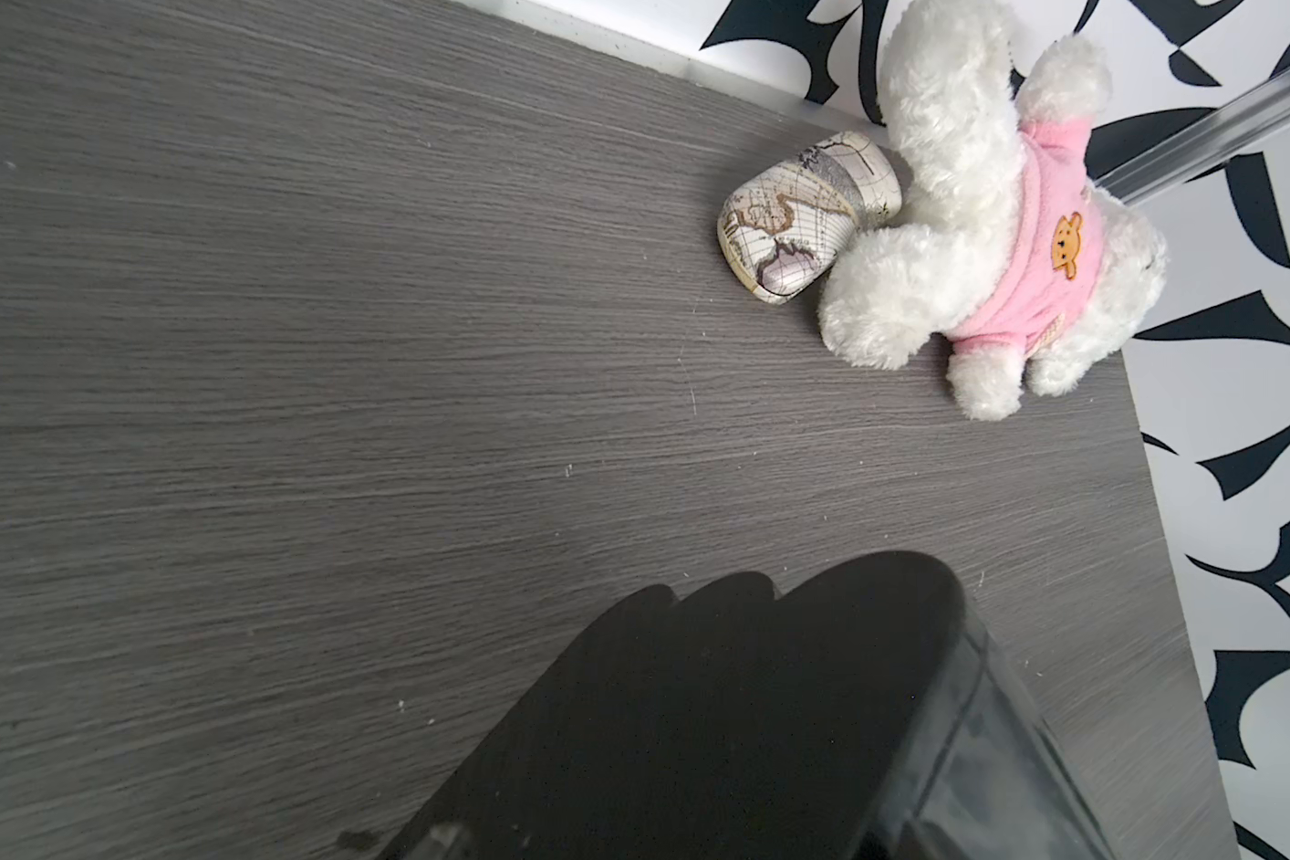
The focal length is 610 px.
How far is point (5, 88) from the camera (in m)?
0.20
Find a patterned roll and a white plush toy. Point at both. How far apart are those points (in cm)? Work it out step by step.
Patterned roll: pixel (798, 211), depth ≈ 34.4 cm
White plush toy: pixel (1017, 260), depth ≈ 38.8 cm
Difference in the image plane ≈ 14.8 cm
Depth difference = 38.8 - 34.4 = 4.4 cm
Total distance = √(difference in the image plane² + depth difference²) = √(14.8² + 4.4²) = 15.4 cm
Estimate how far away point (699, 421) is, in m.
0.32
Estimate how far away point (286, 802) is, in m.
0.20
